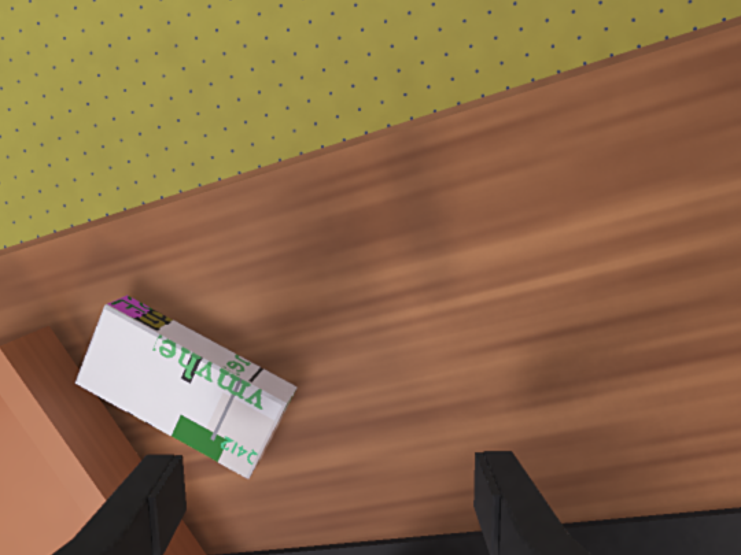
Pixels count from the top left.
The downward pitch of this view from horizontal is 76°.
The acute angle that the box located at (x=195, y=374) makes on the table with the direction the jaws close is 27°.
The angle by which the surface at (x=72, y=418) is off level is 90°.
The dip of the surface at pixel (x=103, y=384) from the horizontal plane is 0°.
